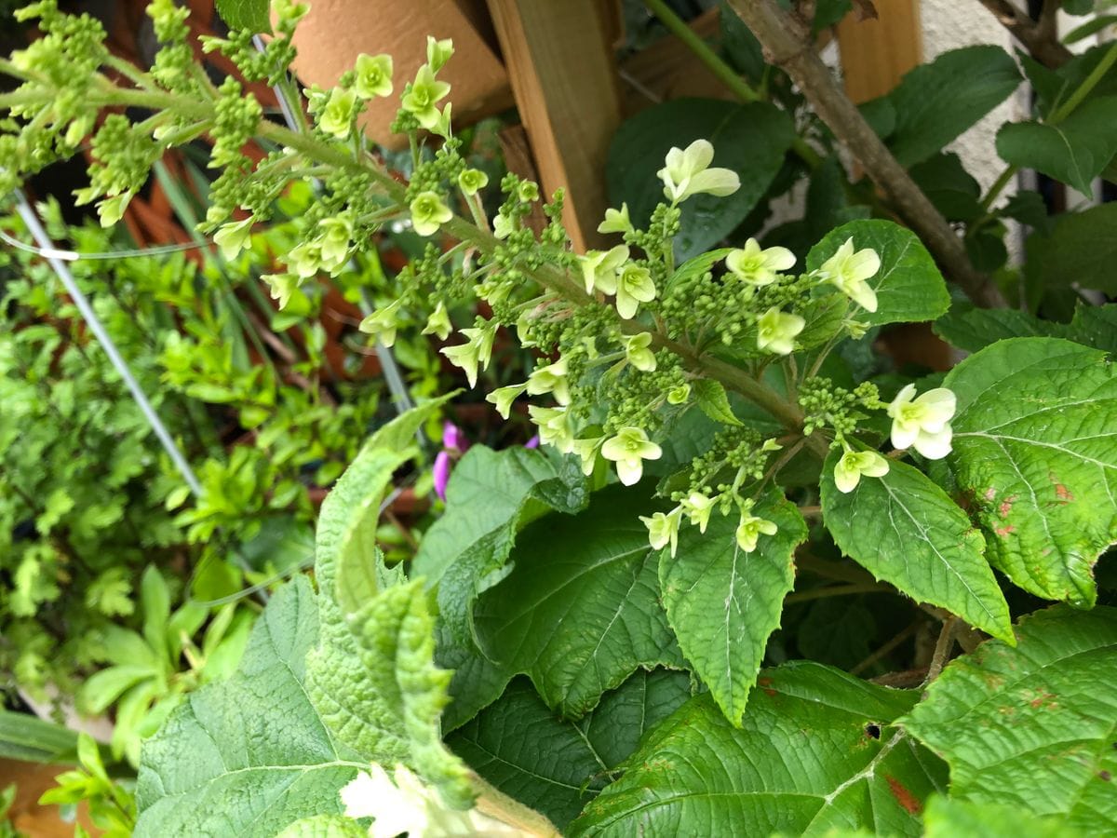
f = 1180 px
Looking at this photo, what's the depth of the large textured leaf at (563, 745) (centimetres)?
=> 45.2 centimetres
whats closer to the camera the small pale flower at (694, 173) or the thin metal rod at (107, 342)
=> the small pale flower
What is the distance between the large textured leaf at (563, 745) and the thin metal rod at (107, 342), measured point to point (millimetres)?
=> 484 millimetres
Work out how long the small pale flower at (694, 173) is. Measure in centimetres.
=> 2.8 centimetres
